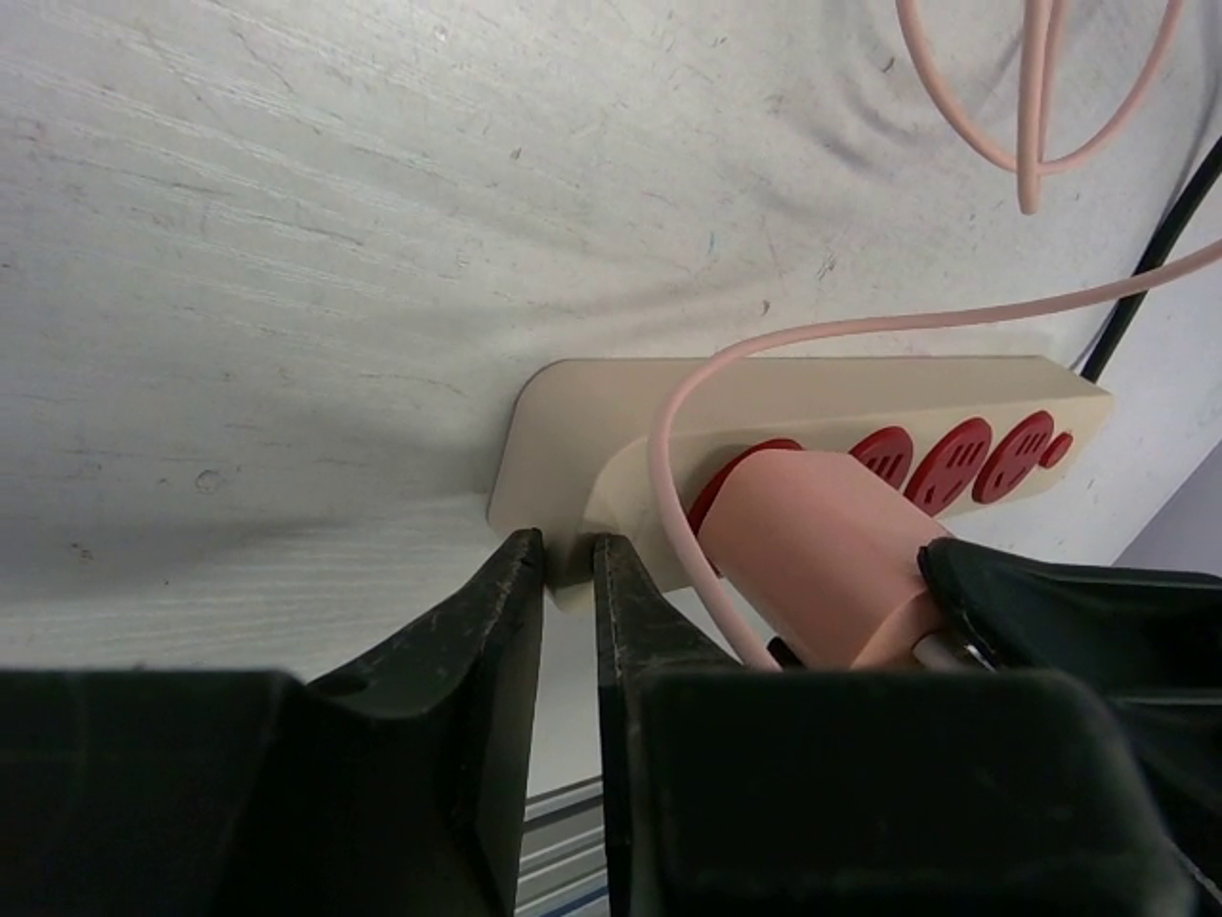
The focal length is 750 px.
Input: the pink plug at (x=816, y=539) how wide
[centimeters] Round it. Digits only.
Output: 5
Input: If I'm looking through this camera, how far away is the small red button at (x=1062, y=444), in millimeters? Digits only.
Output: 269
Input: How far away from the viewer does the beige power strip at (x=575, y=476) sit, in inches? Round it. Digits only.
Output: 6
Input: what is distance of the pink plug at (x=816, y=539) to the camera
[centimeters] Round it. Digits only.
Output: 14
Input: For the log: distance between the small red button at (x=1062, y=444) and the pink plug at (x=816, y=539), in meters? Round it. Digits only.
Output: 0.18
